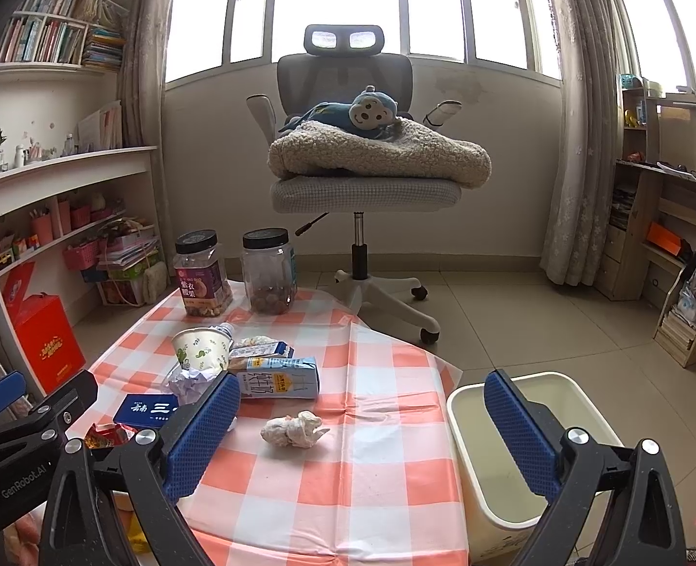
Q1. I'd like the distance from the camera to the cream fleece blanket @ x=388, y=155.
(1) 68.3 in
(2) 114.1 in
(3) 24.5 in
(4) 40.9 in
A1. (3) 24.5 in

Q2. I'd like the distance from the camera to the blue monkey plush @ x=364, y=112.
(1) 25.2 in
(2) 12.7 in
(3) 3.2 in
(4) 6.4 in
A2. (1) 25.2 in

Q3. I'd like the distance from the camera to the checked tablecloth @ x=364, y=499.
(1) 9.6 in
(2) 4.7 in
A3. (1) 9.6 in

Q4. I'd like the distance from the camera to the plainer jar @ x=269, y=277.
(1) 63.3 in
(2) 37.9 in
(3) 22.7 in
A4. (3) 22.7 in

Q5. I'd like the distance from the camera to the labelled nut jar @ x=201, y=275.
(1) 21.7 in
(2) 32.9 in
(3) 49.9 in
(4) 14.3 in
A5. (1) 21.7 in

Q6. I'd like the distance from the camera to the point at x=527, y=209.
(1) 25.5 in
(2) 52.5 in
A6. (2) 52.5 in

